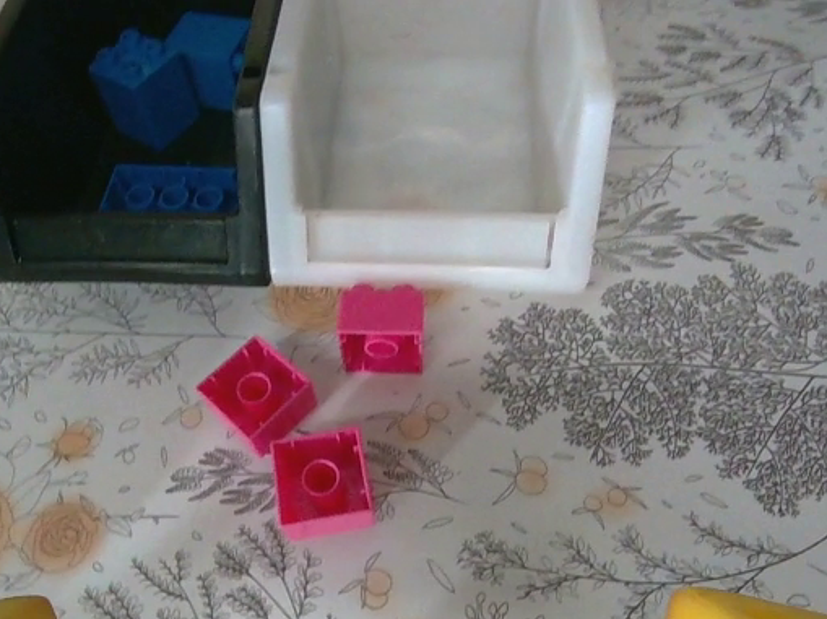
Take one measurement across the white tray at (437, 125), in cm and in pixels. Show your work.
Real span: about 12.0 cm
Opposite edges: (264, 143), (608, 143)
Apparent span = 608 - 264 = 344 px
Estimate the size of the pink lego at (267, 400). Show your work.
Real span: about 3.6 cm
Opposite edges: (228, 359), (294, 428)
Apparent span = sqrt((294 - 228)^2 + (428 - 359)^2) = 95 px
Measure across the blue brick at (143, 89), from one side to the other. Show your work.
Real span: about 4.7 cm
Opposite edges: (111, 117), (181, 58)
Apparent span = sqrt((181 - 111)^2 + (117 - 58)^2) = 92 px
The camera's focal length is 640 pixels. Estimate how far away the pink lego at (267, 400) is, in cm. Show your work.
Depth = focal length * real span / apparent span = 640 * 3.6 / 95 = 24.3 cm
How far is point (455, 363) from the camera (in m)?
0.258
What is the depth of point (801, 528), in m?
0.216
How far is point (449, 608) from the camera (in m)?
0.215
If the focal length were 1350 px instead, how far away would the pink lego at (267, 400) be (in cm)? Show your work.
Depth = focal length * real span / apparent span = 1350 * 3.6 / 95 = 51.2 cm
